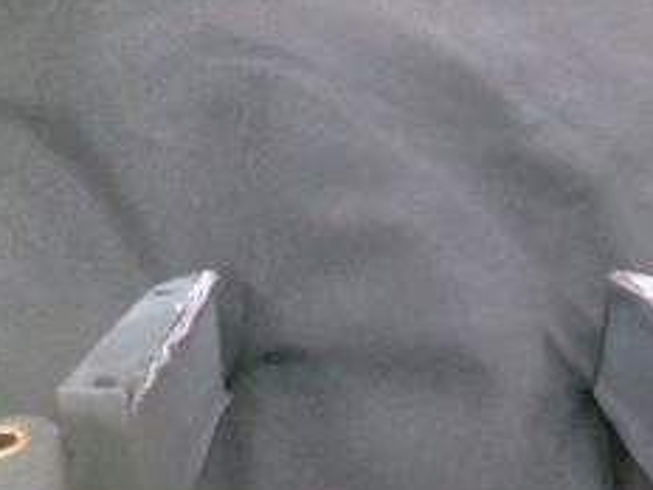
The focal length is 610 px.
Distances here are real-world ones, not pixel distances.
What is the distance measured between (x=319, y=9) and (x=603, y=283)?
12.3cm

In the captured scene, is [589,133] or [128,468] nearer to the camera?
[128,468]

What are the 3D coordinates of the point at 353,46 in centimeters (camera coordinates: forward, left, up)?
(19.6, -0.9, 6.2)

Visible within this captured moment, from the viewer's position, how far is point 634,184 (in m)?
0.164

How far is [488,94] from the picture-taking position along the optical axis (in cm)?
18.3

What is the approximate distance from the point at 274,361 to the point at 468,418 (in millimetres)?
51

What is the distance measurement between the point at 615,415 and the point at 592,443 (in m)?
0.013

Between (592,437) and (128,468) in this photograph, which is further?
(592,437)

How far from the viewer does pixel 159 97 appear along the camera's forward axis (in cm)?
19.1

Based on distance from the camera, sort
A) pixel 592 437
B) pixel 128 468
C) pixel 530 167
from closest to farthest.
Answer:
pixel 128 468 → pixel 592 437 → pixel 530 167

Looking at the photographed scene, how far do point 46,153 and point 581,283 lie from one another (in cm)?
15.7

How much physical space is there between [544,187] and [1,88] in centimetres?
14.9

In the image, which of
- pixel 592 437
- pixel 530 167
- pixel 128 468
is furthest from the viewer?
pixel 530 167

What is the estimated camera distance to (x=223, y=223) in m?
0.177

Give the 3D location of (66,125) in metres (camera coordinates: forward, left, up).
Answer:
(0.190, 0.078, 0.036)

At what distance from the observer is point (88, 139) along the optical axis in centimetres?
18.8

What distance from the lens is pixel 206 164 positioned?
7.29 inches

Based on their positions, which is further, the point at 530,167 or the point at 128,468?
the point at 530,167

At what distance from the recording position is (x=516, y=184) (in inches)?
6.69

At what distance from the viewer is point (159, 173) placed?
0.185 meters

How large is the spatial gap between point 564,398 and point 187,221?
112 millimetres

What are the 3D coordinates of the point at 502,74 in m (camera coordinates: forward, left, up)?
(0.185, -0.053, 0.051)

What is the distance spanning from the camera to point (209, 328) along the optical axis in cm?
11.6
